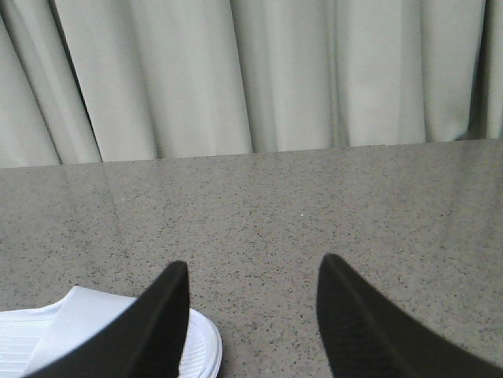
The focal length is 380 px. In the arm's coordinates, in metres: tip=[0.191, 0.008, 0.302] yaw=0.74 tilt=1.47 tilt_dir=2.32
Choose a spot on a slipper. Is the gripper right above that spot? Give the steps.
Slipper: at (65, 342)
Going straight down, the gripper lands: below the picture
Offset right in the picture: about -0.144 m
Offset up in the picture: about 0.102 m
Picture right, in the arm's axes = (cos(yaw), sin(yaw)) = (cos(0.74), sin(0.74)) = (0.738, 0.674)
Picture up, in the arm's axes = (-sin(yaw), cos(yaw)) = (-0.674, 0.738)
Move = offset right * picture right + offset up * picture up = -0.144 * (0.738, 0.674) + 0.102 * (-0.674, 0.738) = (-0.175, -0.022) m
Goal = tip + move = (0.191, 0.008) + (-0.175, -0.022) = (0.016, -0.014) m
Distance to move = sqrt((-0.175)^2 + (-0.022)^2) = 0.176 m
Lined up (within 0.02 m)? 0.176 >= 0.02, so no
